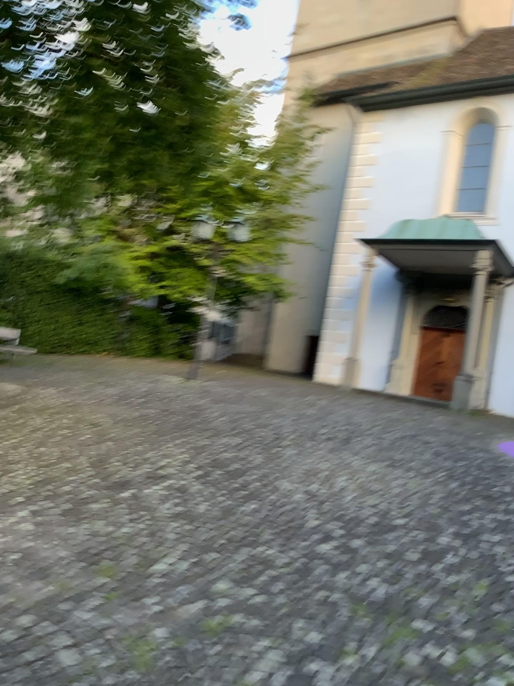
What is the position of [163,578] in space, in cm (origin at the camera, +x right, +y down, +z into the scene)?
(-48, 125, 291)

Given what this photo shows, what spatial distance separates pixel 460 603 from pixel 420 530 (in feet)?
3.71

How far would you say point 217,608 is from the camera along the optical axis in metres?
2.66

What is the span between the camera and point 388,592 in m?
3.01

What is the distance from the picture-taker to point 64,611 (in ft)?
8.21

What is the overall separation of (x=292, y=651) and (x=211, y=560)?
36.6 inches

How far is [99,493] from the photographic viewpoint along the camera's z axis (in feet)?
13.8

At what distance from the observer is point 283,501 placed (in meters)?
4.53

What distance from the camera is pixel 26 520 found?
11.7 feet

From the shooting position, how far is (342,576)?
10.4ft

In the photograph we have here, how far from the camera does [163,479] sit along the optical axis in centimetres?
476

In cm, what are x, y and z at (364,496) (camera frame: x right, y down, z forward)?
(93, 138, 490)

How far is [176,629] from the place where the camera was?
244 centimetres

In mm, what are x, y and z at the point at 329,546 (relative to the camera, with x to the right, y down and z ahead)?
(465, 1338, 3604)
